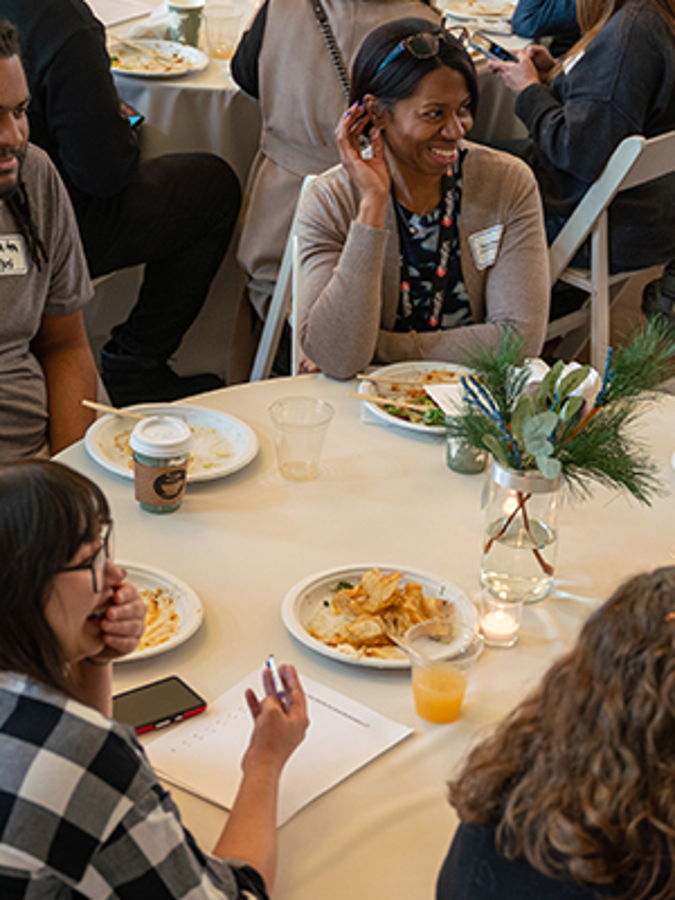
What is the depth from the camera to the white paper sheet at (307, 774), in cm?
165.8
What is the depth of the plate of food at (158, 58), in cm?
415.6
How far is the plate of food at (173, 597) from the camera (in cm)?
189.6
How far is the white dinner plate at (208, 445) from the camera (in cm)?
237.3
